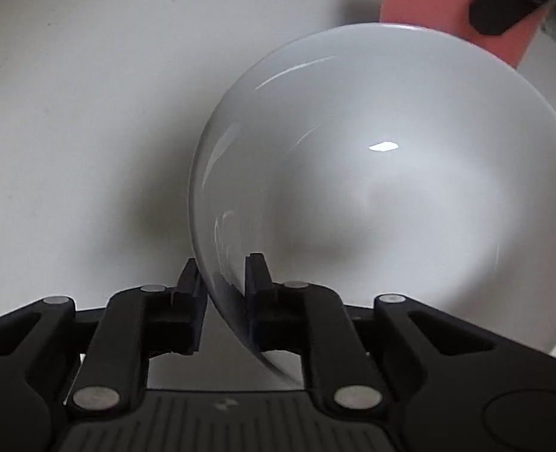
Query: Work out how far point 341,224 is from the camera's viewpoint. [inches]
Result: roughly 8.0in
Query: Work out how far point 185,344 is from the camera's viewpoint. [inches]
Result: roughly 4.0in
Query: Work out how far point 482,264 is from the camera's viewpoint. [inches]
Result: roughly 7.5in
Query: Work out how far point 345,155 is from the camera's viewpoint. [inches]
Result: roughly 7.9in
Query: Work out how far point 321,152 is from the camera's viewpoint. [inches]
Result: roughly 7.7in
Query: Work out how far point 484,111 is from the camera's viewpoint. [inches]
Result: roughly 7.0in
